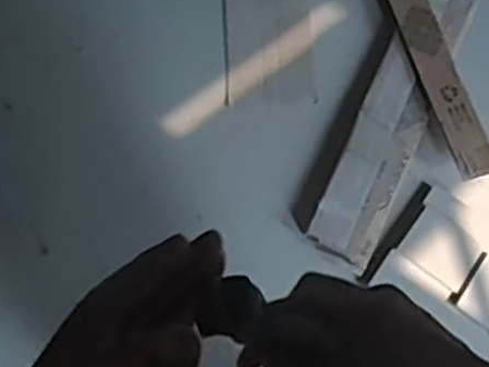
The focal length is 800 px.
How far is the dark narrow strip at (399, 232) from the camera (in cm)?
133.6
